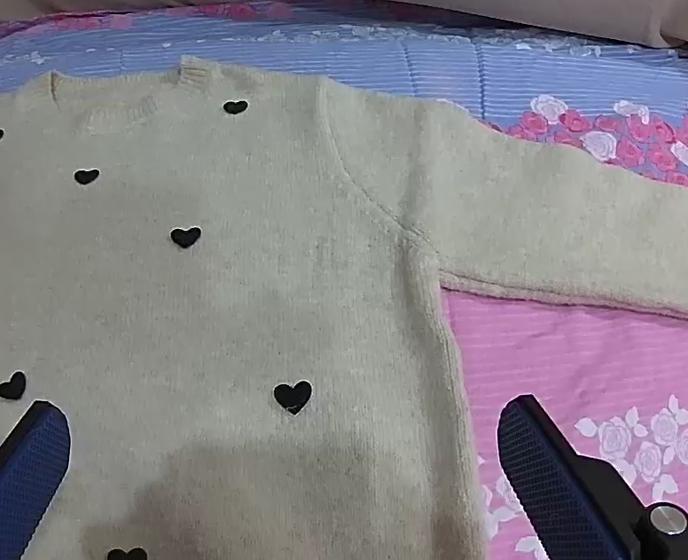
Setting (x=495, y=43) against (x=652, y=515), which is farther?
(x=495, y=43)

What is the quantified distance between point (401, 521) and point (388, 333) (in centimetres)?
10.6

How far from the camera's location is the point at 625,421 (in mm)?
280

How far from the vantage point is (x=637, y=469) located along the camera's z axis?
26.2 centimetres

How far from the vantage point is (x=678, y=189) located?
398mm

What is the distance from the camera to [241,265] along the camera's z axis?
33.1cm

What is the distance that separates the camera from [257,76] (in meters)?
0.45

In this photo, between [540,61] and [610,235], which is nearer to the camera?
[610,235]

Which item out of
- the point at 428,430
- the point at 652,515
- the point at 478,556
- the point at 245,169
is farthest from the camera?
the point at 245,169

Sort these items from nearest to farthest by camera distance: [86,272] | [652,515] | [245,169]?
1. [652,515]
2. [86,272]
3. [245,169]

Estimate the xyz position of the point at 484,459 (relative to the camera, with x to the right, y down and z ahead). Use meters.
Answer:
(0.074, 0.092, 0.266)

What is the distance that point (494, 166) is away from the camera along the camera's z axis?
1.318ft

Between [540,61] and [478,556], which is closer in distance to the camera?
[478,556]

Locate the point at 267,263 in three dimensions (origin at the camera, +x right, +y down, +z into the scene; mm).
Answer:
(-47, -10, 333)

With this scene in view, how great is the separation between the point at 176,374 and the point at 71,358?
65 millimetres

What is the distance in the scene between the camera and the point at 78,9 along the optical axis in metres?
0.57

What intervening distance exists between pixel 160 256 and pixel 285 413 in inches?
5.24

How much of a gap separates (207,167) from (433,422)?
24.2 centimetres

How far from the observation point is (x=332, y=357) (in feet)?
0.96

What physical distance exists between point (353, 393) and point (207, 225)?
5.94 inches

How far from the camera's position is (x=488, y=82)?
0.47 metres

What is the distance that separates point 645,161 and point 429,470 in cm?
34.7

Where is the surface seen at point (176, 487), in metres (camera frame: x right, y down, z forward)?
(-0.079, 0.102, 0.243)
